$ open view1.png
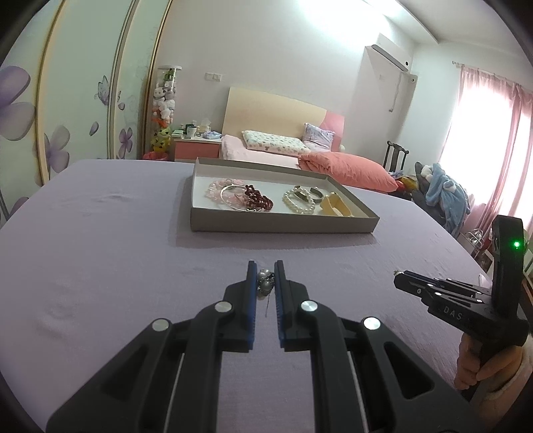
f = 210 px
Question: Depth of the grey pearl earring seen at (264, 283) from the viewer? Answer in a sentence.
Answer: Looking through the camera, the grey pearl earring seen at (264, 283) is about 115mm away.

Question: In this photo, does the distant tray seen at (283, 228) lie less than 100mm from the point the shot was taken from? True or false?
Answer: False.

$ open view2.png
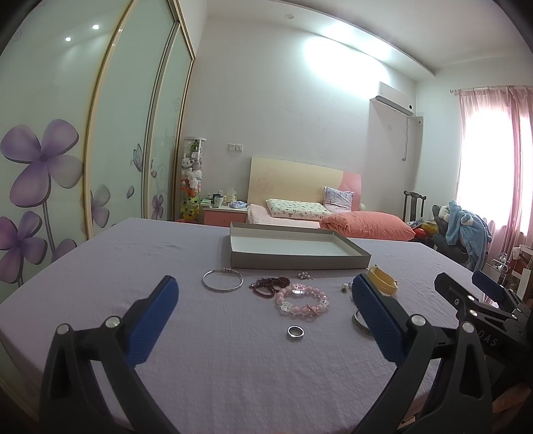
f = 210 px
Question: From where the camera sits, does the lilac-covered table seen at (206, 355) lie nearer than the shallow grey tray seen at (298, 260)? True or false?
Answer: True.

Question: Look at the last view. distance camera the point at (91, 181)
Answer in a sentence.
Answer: The range from the camera to the point at (91, 181) is 767mm.

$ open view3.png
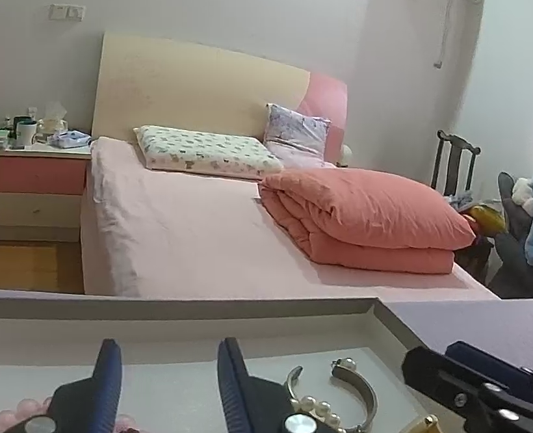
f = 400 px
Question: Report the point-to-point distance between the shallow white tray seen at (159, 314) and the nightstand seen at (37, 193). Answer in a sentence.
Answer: The segment joining the shallow white tray seen at (159, 314) and the nightstand seen at (37, 193) has a length of 1668mm.

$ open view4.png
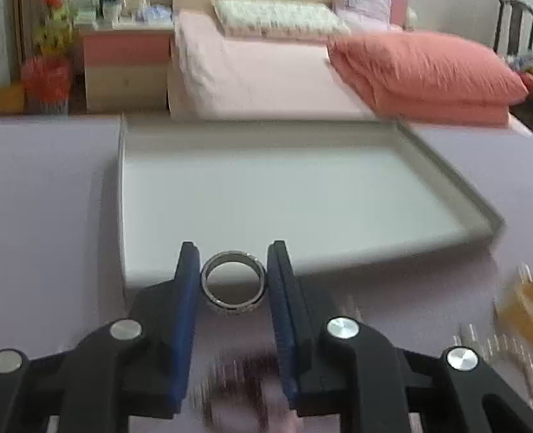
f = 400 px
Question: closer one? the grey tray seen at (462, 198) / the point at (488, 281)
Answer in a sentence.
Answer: Of the grey tray seen at (462, 198) and the point at (488, 281), the one in front from the camera's view is the point at (488, 281).

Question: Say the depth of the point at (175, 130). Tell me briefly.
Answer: The point at (175, 130) is at a depth of 392mm.

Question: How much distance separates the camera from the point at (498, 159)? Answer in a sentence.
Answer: The range from the camera to the point at (498, 159) is 510mm.

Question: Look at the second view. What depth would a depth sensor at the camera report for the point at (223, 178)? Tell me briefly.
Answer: The point at (223, 178) appears at a camera distance of 2438mm.

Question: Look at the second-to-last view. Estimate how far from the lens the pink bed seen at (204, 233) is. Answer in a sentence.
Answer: Measured from the camera, the pink bed seen at (204, 233) is 1221mm away.

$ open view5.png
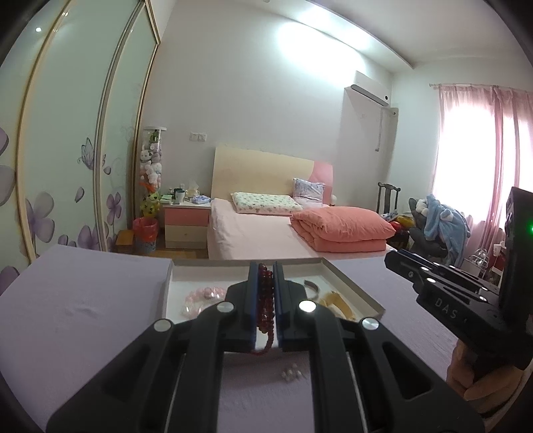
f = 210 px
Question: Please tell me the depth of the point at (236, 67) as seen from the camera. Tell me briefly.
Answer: The camera is separated from the point at (236, 67) by 1875mm.

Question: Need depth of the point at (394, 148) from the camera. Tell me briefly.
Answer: From the lens, the point at (394, 148) is about 2713mm away.

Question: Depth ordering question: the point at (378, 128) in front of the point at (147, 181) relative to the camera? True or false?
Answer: False.

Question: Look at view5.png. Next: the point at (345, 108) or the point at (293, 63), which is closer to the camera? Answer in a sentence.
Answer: Of the point at (293, 63) and the point at (345, 108), the one nearer the lens is the point at (293, 63).

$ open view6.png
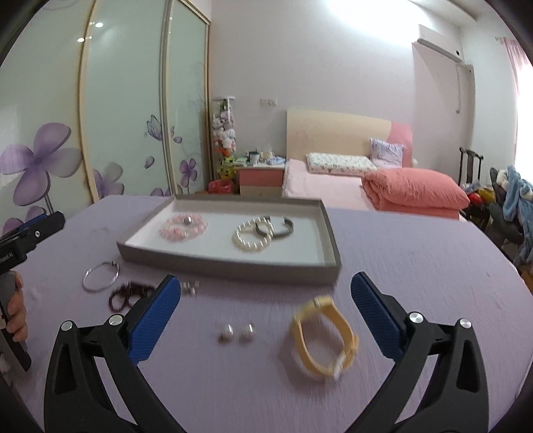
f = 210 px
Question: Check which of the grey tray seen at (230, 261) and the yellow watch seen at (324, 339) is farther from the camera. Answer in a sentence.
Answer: Of the grey tray seen at (230, 261) and the yellow watch seen at (324, 339), the more distant from the viewpoint is the grey tray.

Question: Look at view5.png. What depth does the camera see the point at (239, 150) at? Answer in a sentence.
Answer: The distance from the camera to the point at (239, 150) comes out to 2138mm.

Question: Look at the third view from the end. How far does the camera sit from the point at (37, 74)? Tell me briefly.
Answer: The point at (37, 74) lies at roughly 1588mm from the camera.

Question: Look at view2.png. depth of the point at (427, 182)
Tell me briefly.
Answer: The point at (427, 182) sits 2503mm from the camera.

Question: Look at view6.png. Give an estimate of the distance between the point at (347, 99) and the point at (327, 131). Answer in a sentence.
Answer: The straight-line distance between the point at (347, 99) and the point at (327, 131) is 472mm.

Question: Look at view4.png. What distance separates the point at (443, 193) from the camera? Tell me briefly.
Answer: The depth of the point at (443, 193) is 402mm.

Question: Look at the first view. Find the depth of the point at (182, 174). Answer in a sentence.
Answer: The z-distance from the camera to the point at (182, 174) is 396mm.

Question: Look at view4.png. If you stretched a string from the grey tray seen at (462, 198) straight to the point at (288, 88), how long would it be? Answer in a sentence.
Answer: Measured in 3D, the distance from the grey tray seen at (462, 198) to the point at (288, 88) is 1096mm.

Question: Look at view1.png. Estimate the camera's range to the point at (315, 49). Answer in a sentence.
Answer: As far as I can tell, the point at (315, 49) is 1789mm from the camera.

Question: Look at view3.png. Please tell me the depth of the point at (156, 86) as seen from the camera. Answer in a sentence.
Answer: Looking through the camera, the point at (156, 86) is about 1942mm away.

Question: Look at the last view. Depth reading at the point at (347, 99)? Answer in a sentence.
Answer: From where the picture was taken, the point at (347, 99) is about 1866mm away.

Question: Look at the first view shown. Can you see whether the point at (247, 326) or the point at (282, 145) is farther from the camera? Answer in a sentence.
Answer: When the point at (247, 326) and the point at (282, 145) are compared by camera distance, the farther is the point at (282, 145).

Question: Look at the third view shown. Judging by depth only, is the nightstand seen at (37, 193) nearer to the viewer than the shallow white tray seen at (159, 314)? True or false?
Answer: False.

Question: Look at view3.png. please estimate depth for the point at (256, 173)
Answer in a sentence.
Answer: Along the camera's viewing axis, the point at (256, 173) is 1856mm out.

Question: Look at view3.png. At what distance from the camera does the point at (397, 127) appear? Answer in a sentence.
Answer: In camera coordinates, the point at (397, 127) has a depth of 2832mm.

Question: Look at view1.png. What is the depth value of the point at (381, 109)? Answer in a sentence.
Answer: The distance from the camera to the point at (381, 109) is 2421mm.

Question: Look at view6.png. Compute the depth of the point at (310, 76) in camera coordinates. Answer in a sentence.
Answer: The estimated depth of the point at (310, 76) from the camera is 1819mm.

